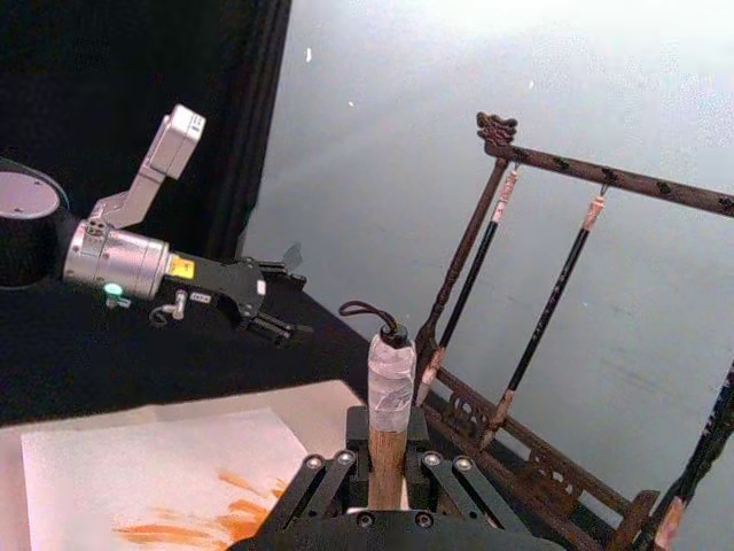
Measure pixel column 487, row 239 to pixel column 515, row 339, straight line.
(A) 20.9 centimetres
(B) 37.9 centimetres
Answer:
A
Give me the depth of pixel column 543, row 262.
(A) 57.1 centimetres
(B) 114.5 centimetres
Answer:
A
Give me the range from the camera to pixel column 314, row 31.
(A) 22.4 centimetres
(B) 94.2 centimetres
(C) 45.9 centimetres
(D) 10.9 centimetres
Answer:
B
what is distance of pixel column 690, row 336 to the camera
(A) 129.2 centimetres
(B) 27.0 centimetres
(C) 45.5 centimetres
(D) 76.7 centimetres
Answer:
C
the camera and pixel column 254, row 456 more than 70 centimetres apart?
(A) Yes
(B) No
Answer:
B
